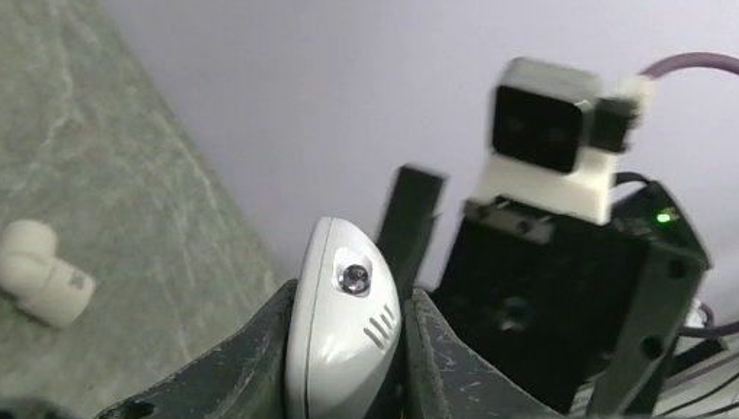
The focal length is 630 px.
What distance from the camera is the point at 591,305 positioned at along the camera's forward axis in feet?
0.84

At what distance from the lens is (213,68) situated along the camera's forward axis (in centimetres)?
75.5

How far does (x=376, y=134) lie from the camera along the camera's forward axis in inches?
29.73

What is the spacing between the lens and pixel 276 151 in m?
0.77

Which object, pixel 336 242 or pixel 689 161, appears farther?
pixel 689 161

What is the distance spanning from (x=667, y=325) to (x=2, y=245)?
14.68 inches

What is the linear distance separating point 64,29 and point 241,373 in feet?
2.09

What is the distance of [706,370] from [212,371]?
2.740ft

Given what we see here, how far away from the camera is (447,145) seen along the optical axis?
75.0cm

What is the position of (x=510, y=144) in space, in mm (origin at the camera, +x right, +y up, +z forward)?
(63, 29, 279)

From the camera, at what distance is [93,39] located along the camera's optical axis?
66.5 centimetres

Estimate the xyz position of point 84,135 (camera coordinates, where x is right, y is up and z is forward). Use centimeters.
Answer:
(-25.2, 6.5, 55.9)

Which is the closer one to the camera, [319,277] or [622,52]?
[319,277]

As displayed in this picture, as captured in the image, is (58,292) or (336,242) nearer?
(336,242)

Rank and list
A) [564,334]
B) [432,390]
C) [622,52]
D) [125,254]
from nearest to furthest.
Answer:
1. [432,390]
2. [564,334]
3. [125,254]
4. [622,52]

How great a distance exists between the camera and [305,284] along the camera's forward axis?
11.8cm

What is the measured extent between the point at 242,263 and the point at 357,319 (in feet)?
1.97

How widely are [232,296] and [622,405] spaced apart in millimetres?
483

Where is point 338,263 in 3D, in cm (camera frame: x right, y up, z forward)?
(-0.6, -1.1, 12.2)

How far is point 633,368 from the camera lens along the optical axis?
0.720 ft

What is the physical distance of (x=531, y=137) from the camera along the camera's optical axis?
0.888 ft

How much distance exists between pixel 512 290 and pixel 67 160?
40.3cm

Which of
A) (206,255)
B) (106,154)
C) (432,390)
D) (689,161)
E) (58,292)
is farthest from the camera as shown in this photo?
(689,161)
